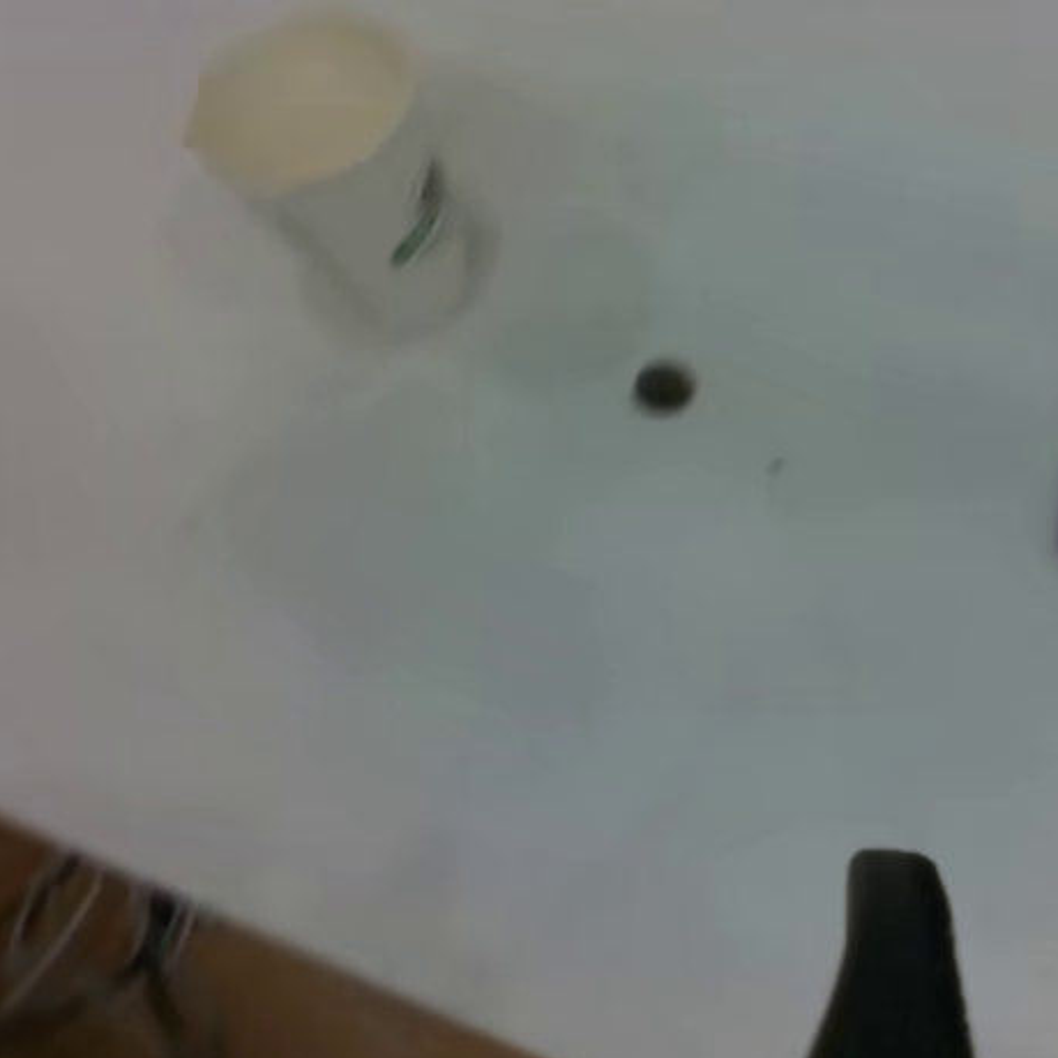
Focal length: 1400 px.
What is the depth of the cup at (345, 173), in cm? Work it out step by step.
True span ~ 7.0 cm
Edges: (283, 236), (419, 101)
Apparent span = sqrt((419 - 283)**2 + (236 - 101)**2) = 192 px
Distance = focal length * true span / apparent span = 1400 * 7.0 / 192 = 51.0 cm
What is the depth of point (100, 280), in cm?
63.8
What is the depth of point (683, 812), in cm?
50.3
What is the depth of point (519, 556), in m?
0.553
